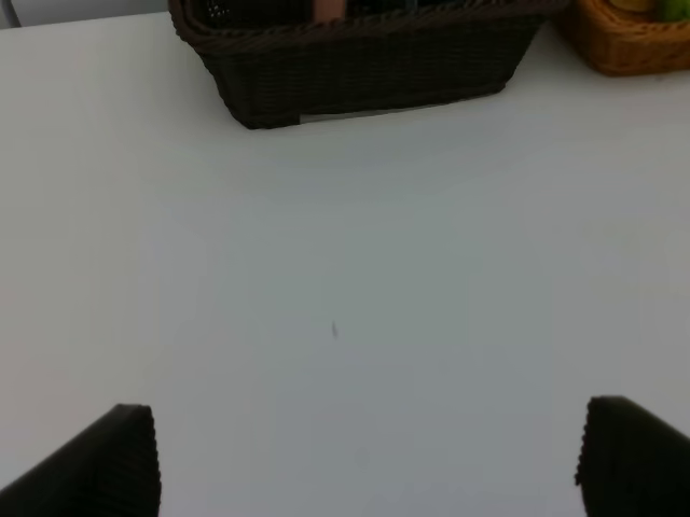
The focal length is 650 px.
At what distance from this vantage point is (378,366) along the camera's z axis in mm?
402

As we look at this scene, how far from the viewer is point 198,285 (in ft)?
1.44

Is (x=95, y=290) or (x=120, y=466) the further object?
(x=95, y=290)

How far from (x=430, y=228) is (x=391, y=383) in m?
0.12

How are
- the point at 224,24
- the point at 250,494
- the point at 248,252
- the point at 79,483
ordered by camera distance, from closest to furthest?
the point at 79,483 → the point at 250,494 → the point at 248,252 → the point at 224,24

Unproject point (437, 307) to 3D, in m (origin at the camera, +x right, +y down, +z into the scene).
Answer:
(0.057, 0.030, 0.426)

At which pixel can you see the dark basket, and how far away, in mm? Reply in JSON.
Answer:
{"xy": [361, 65], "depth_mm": 479}

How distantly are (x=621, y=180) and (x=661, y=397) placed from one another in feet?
0.59

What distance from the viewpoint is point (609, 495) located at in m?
0.11

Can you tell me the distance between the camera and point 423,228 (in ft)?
1.53

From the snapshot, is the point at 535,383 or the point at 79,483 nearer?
the point at 79,483

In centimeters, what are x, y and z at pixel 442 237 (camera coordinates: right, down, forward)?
(6.5, -1.7, 46.1)

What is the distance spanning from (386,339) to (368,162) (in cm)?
15.9

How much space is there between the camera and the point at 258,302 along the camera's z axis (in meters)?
0.43

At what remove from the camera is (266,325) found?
16.50 inches

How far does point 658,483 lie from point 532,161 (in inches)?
17.27

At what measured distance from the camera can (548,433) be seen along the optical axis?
37.6 centimetres

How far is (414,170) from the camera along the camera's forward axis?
19.76 inches
